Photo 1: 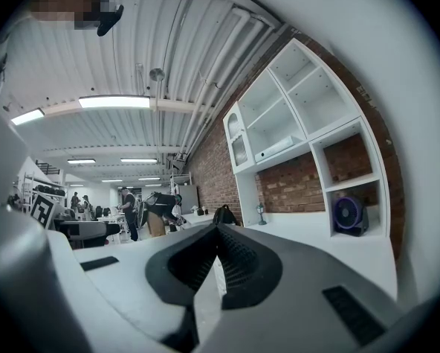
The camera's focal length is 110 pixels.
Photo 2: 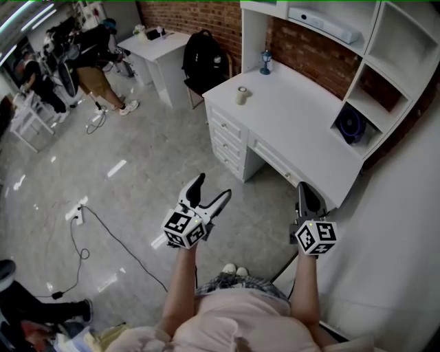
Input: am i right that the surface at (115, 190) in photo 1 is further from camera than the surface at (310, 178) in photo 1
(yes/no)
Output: yes
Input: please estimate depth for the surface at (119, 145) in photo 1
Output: 298 centimeters
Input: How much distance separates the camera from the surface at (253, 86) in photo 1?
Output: 78 centimeters
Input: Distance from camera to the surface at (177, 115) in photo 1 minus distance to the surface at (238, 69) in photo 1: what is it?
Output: 123 centimeters
